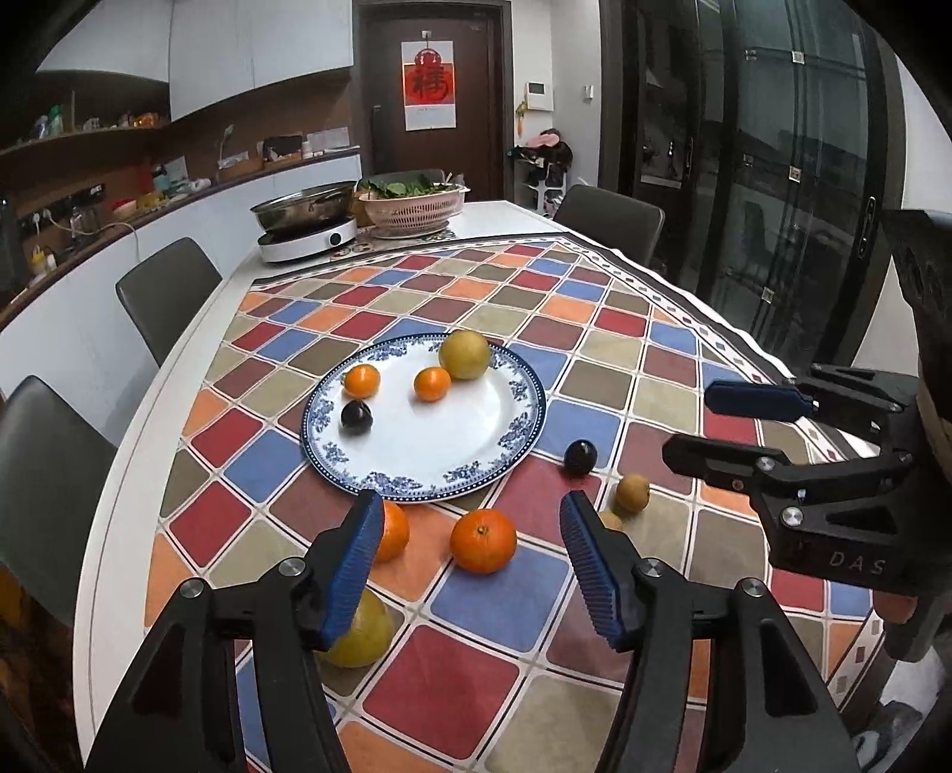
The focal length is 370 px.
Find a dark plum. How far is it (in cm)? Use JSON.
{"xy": [356, 417], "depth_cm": 29.2}
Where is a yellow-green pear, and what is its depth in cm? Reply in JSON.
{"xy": [464, 354], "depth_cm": 33.0}
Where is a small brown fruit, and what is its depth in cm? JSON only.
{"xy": [632, 492], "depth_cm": 22.8}
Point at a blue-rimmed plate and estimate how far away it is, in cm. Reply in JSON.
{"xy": [512, 440], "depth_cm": 28.3}
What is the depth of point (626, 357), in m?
0.388
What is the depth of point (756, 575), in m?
0.183
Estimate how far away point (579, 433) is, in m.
0.301
